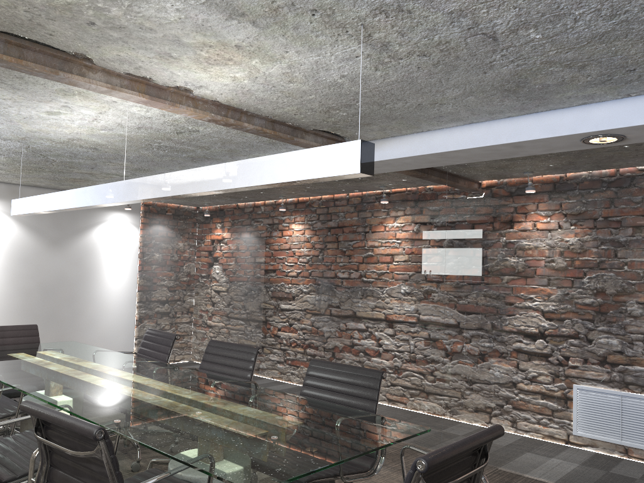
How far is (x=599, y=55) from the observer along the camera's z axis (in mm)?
2109

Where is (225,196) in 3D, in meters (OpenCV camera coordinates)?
(-1.04, -0.49, 6.03)

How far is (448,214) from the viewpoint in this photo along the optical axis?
13.7 ft

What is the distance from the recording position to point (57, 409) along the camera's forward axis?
2381 millimetres

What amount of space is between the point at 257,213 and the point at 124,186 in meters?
2.79

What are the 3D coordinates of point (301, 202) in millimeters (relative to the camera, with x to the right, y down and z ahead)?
(-192, -370, 5245)

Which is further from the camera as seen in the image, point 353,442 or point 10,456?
point 10,456

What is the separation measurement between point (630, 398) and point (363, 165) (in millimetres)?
2522

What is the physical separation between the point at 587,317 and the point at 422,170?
161cm

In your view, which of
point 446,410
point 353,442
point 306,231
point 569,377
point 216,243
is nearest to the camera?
point 353,442

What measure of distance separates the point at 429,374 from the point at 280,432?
94.8 inches

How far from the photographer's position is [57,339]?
21.0 ft

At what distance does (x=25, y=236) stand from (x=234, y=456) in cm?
539

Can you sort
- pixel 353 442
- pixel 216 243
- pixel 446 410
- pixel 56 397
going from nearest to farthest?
pixel 353 442
pixel 56 397
pixel 446 410
pixel 216 243

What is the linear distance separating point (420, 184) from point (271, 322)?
6.73 ft

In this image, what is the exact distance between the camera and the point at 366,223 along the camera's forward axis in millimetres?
4713

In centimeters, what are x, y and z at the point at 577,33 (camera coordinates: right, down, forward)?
(89, -72, 194)

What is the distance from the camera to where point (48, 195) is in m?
3.53

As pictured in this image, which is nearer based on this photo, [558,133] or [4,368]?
[558,133]

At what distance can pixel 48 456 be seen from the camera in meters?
1.91

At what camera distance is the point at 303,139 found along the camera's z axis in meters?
3.31

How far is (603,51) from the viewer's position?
208cm

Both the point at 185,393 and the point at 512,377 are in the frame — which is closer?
the point at 185,393
